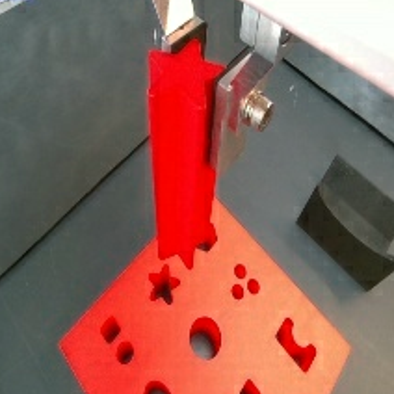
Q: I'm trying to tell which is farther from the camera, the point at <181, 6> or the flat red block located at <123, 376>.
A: flat red block located at <123, 376>
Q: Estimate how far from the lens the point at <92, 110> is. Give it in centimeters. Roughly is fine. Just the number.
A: 43
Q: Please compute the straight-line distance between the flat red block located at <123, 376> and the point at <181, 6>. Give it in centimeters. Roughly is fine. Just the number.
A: 27
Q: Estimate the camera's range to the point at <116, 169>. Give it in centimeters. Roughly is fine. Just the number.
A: 47
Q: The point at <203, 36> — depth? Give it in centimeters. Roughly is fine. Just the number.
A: 14
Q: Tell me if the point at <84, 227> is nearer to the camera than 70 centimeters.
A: Yes
